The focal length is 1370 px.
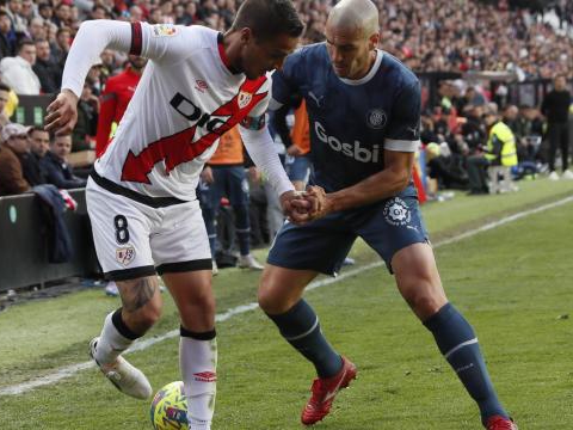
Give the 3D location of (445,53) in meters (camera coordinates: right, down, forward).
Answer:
(4.65, -4.72, 39.96)

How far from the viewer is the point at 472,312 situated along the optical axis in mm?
10225

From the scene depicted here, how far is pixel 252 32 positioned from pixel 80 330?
4.98 metres

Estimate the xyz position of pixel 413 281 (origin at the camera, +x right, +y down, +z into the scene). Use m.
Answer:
(0.57, 0.30, 6.10)

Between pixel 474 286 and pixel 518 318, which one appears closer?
pixel 518 318

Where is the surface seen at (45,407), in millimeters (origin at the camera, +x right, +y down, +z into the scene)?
(-1268, 1016, 7216)

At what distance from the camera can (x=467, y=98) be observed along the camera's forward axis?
30.0 metres

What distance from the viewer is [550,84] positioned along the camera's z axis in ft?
124

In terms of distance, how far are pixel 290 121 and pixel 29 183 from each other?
8.70ft

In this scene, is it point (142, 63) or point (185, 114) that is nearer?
point (185, 114)

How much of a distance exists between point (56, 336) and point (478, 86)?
25154 millimetres

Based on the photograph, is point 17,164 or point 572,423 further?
point 17,164

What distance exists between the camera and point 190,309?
6.01m

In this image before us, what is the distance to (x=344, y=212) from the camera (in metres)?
6.52

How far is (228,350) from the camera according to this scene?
8922 mm

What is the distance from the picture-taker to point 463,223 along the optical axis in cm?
1847

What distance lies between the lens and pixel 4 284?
12127 mm

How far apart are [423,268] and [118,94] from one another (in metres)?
5.95

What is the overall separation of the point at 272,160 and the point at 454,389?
5.49 ft

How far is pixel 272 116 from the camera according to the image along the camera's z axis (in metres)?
7.19

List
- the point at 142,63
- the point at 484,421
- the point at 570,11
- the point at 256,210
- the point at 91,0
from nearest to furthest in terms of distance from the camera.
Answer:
the point at 484,421 → the point at 142,63 → the point at 256,210 → the point at 91,0 → the point at 570,11

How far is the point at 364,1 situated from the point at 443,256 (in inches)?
342

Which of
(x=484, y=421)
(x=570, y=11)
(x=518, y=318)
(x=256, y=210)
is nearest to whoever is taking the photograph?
(x=484, y=421)
